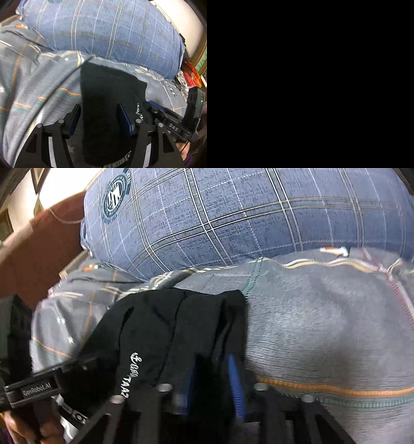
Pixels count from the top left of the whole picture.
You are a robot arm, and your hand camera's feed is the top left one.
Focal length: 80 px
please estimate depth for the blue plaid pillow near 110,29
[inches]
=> 10.0 inches
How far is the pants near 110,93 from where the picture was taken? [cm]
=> 16.1 centimeters
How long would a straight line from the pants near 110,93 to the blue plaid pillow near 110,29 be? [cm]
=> 25.0 centimeters
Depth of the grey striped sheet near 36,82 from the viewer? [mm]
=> 137 millimeters
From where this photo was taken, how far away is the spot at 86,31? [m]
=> 0.242 meters
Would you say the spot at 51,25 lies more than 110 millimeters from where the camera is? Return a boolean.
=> True
